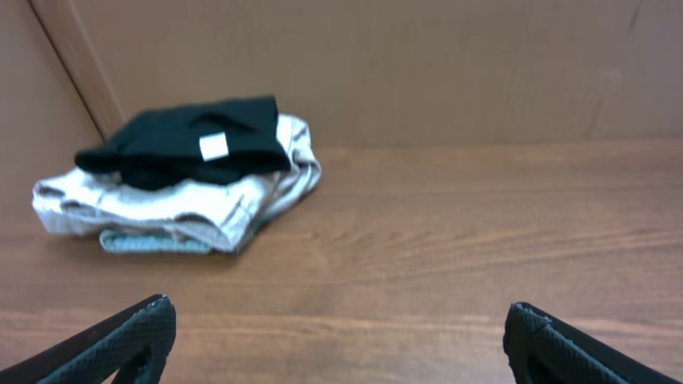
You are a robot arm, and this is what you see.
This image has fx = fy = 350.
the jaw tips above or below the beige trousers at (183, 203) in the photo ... below
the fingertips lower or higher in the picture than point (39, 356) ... higher
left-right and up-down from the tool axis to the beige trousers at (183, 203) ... 15.6 centimeters left, 8.6 centimeters down
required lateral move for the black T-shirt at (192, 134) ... left
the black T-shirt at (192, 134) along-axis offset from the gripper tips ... 29.1 centimeters
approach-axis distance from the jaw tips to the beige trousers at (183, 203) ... 22.8 centimeters
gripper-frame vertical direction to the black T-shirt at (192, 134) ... down
